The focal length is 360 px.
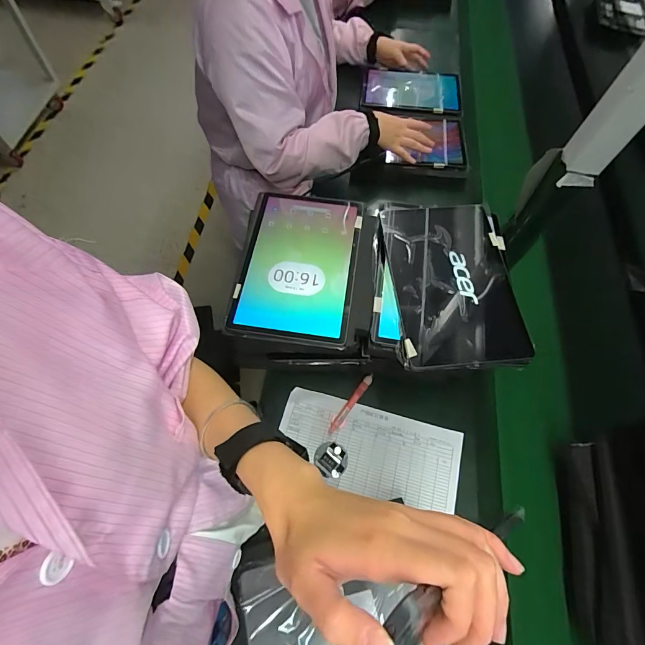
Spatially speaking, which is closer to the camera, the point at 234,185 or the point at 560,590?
the point at 560,590

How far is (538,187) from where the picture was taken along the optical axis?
505 mm

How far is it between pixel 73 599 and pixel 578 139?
634mm

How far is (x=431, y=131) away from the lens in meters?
0.844

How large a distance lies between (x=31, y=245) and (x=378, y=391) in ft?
1.712

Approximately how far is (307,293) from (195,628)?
39.8 centimetres

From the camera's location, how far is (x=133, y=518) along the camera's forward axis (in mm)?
232

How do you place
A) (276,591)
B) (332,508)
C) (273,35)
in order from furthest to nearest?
(273,35), (276,591), (332,508)

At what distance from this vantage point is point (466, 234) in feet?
1.793

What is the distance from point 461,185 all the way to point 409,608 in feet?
2.840

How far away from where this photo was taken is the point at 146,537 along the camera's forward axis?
242mm

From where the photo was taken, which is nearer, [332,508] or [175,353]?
[332,508]

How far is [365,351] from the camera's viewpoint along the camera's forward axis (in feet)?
1.919

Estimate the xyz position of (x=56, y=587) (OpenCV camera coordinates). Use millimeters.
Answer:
(-144, 143, 197)

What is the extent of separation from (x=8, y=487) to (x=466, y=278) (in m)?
0.517

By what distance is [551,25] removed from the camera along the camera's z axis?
147.7cm

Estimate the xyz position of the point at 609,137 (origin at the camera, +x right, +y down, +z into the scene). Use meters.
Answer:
(0.332, -0.215, 0.422)

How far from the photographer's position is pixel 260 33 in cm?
65.5

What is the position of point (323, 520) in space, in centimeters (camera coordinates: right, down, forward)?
(0.1, 11.7, 21.5)

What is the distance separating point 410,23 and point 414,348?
1322 millimetres

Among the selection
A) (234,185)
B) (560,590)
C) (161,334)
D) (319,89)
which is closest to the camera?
(161,334)

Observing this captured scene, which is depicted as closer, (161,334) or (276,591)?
(161,334)

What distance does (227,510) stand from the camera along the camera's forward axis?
400mm
